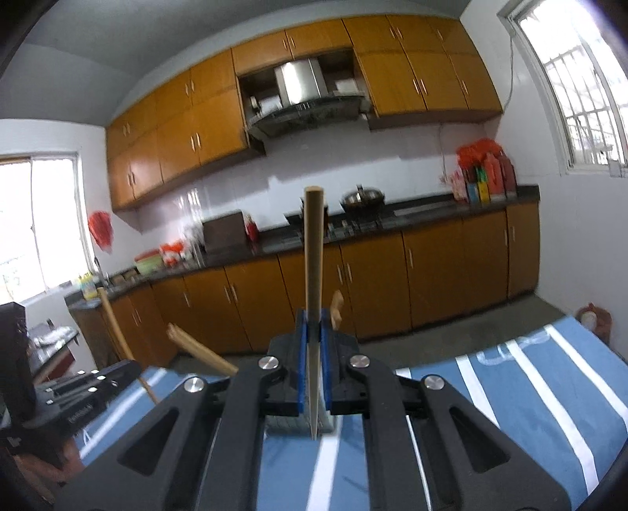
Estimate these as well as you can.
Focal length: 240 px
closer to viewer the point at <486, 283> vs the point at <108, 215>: point at <486, 283>
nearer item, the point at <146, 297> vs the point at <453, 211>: point at <453, 211>
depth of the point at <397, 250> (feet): 4.6
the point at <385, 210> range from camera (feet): 6.1
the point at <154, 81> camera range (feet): 4.9
